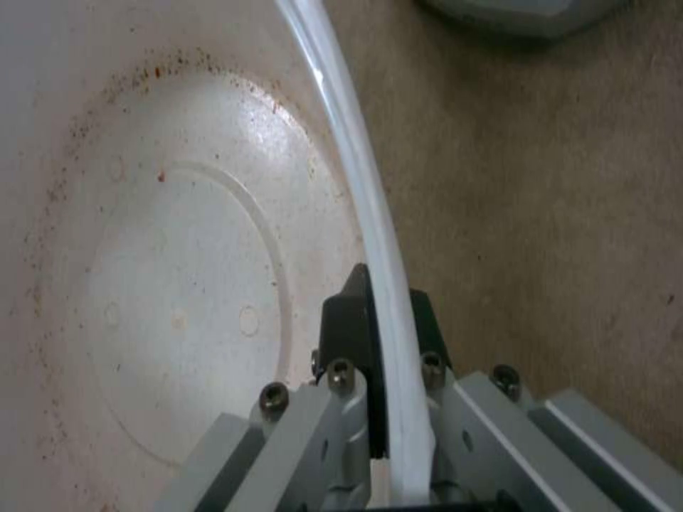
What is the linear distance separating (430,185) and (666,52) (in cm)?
40.2

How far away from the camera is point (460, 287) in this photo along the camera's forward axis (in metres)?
0.719

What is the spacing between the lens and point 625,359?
600 millimetres

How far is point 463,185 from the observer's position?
0.701 m

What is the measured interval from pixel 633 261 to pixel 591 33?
304mm

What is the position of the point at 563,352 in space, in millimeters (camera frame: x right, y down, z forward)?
(412, 127, 642)

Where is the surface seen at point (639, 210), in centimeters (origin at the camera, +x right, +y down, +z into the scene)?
(50.8, -6.6, 58.8)

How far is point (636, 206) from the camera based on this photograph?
0.589 m

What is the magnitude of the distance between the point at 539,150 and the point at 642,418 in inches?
15.29

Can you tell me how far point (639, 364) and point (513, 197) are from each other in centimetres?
29.7

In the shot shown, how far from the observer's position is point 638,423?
59.2 cm

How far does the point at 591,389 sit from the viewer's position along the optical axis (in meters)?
0.623

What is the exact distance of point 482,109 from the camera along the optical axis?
67.4 centimetres

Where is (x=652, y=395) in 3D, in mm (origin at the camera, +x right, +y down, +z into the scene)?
(526, 170, 586)

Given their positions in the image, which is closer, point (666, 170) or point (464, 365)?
point (666, 170)

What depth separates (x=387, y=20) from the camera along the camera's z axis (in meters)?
0.730

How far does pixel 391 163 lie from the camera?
2.473 feet

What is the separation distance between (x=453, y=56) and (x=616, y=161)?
1.052ft

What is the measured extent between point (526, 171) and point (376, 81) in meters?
0.333
